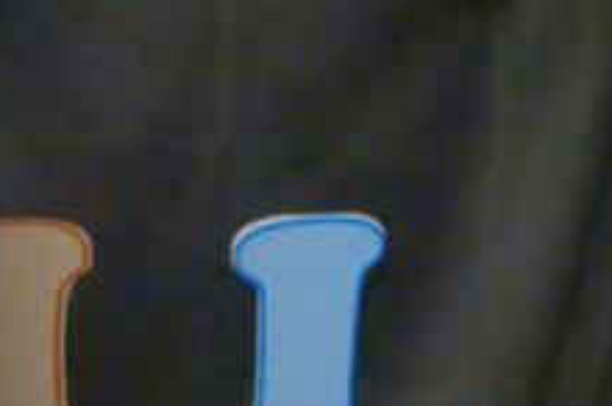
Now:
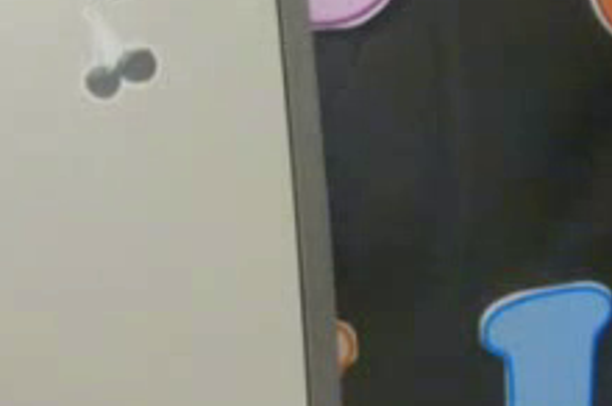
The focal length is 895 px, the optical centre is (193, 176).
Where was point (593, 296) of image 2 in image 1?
[364, 230]
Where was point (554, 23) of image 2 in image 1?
out of view
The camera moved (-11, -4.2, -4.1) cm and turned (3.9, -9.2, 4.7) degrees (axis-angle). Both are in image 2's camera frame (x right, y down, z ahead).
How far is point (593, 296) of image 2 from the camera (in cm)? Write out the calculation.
In image 1: (364, 230)
Lens distortion: too large to triangulate
Depth ≈ 87.6 cm
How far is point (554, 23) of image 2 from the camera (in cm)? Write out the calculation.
In image 1: out of view, so can't triangulate
Depth ≈ 89.1 cm
